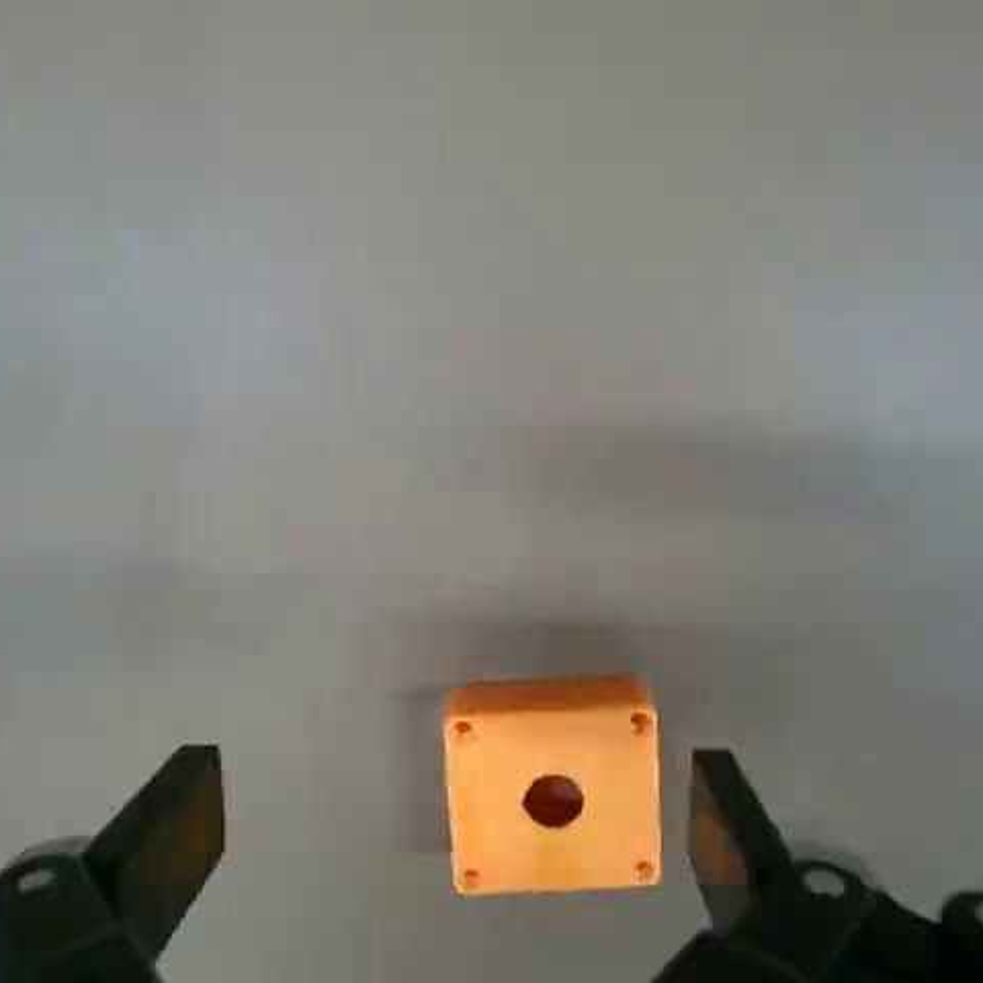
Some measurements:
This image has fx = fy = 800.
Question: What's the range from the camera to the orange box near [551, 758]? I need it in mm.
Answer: 285mm

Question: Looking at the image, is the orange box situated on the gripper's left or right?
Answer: right

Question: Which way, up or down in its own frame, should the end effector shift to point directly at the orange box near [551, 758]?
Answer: down

